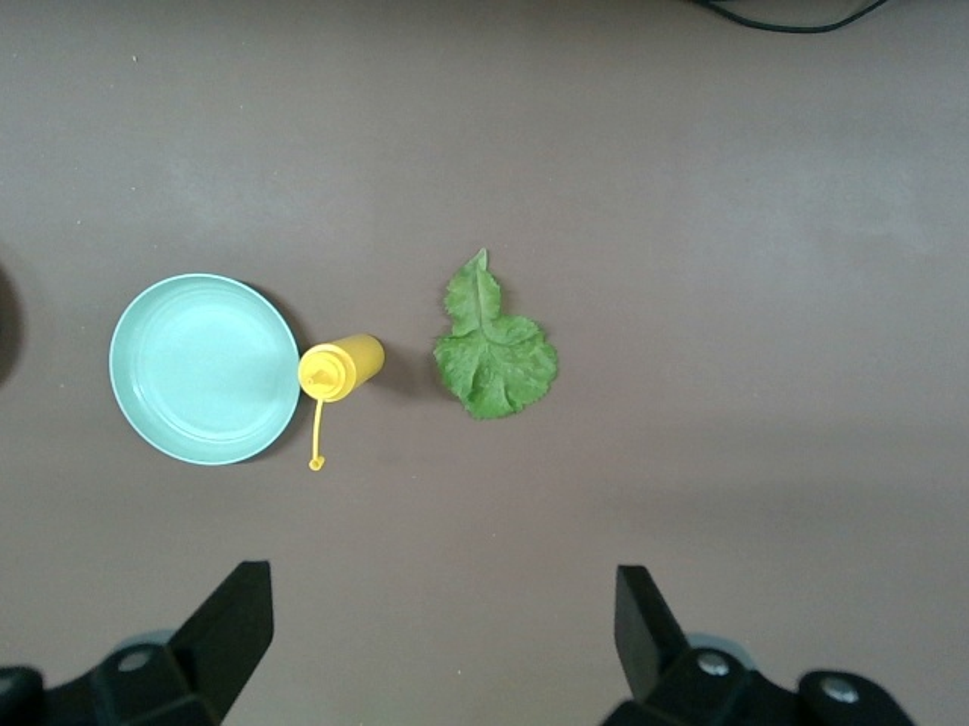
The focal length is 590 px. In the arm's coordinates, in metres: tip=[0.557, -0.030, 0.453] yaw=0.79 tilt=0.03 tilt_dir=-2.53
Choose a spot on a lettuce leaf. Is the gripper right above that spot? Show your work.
Lettuce leaf: pixel (495, 359)
Where the gripper would land: (486, 376)
Gap right in the image ~ 0.009 m
Gap up in the image ~ 0.018 m
Image right, in the arm's axes = (cos(yaw), sin(yaw)) = (cos(0.79), sin(0.79)) = (0.704, 0.710)
Image up, in the arm's axes = (-sin(yaw), cos(yaw)) = (-0.710, 0.704)
Move = gap right * image right + gap up * image up = 0.009 * (0.704, 0.710) + 0.018 * (-0.710, 0.704) = (-0.006, 0.019) m
Goal = tip + move = (0.557, -0.030) + (-0.006, 0.019) = (0.551, -0.011) m
Length of the move = sqrt((-0.006)**2 + 0.019**2) = 0.01992 m
Lined up (within 0.02 m)? 0.01992 < 0.02, so yes
